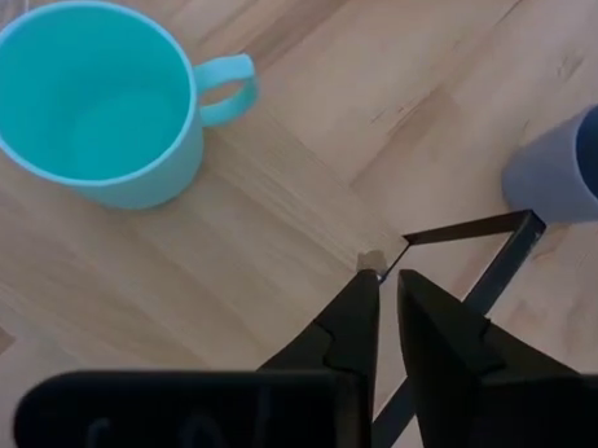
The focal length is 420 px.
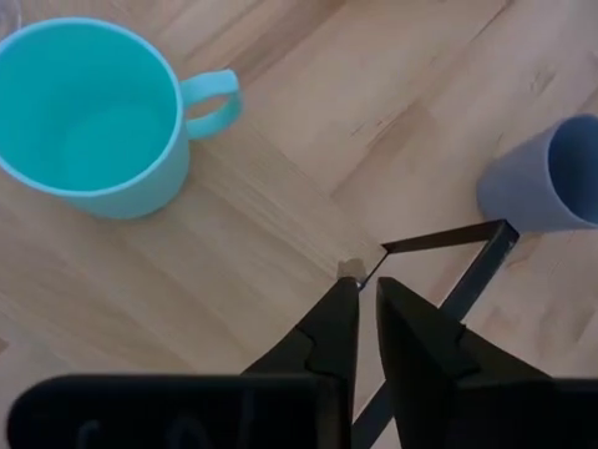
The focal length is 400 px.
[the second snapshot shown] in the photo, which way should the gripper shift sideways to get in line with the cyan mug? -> left
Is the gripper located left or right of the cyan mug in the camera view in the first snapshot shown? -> right
